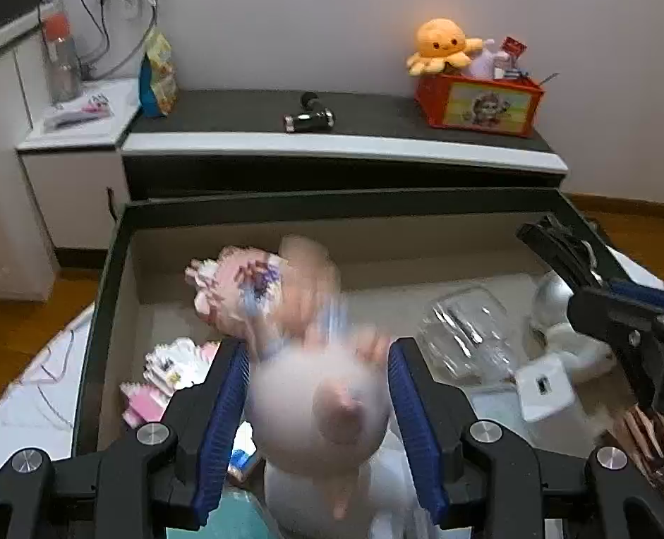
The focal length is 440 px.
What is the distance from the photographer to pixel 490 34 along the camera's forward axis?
1.135 metres

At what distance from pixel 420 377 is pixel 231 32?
1.249 m

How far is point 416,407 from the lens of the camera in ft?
0.290

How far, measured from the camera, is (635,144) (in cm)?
143.4

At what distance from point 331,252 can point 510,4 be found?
1.251 m

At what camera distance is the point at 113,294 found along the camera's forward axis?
0.611 ft

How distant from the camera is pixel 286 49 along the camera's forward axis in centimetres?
114.1

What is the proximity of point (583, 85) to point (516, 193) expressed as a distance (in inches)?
54.85

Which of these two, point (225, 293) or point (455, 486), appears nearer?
point (455, 486)

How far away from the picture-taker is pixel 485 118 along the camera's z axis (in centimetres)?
111.7

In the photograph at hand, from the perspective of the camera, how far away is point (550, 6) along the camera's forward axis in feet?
3.484

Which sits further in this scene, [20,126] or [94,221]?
[94,221]

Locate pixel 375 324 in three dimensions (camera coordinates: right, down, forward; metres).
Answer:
(0.025, 0.031, 0.244)

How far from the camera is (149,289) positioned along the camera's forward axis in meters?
0.237

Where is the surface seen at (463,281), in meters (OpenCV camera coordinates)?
(0.086, 0.009, 0.275)

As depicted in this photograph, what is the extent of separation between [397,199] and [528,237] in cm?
9.5

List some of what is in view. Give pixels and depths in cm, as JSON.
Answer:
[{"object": "pink pig figurine", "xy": [317, 403], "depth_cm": 9.7}, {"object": "open box", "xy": [99, 325], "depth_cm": 16.5}]

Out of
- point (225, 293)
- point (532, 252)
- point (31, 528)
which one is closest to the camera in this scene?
point (31, 528)
